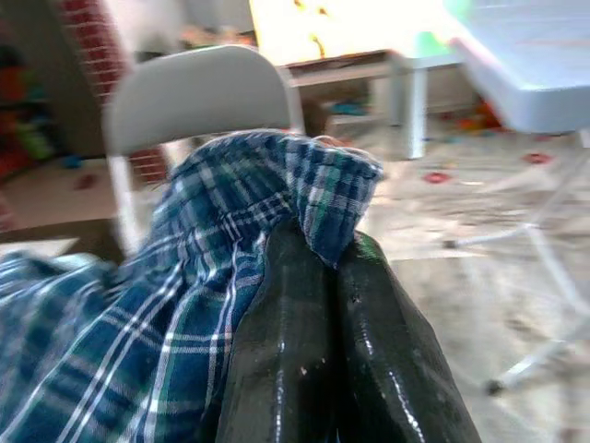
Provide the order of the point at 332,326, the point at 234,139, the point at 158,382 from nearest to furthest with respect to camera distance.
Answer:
the point at 332,326
the point at 158,382
the point at 234,139

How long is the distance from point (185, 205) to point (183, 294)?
0.028 meters

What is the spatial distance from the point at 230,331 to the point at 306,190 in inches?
1.45

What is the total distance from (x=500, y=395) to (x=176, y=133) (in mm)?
942

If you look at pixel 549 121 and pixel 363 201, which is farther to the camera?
pixel 549 121

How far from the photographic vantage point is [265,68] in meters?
0.781

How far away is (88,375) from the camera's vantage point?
0.306ft

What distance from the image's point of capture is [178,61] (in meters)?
0.821

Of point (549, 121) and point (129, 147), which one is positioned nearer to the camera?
point (549, 121)

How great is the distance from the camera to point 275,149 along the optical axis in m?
0.098

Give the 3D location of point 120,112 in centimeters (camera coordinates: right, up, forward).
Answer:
(-39.7, 24.2, 83.0)

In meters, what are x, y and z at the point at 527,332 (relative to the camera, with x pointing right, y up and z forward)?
(0.581, -0.283, 0.940)

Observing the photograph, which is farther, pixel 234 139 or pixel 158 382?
pixel 234 139

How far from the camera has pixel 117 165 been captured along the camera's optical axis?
0.846 meters

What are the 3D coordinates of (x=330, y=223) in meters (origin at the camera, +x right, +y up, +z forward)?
(0.006, -0.001, 0.073)

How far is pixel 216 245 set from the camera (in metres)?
0.113

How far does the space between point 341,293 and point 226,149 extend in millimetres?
63

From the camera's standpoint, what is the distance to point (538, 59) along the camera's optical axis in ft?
1.231

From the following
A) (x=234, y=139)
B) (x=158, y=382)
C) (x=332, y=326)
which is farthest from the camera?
(x=234, y=139)

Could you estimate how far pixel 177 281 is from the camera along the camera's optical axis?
112 mm

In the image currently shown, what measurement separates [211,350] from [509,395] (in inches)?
38.45

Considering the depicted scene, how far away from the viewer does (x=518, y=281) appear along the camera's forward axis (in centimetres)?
107.0

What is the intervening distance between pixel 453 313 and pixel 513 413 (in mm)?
272
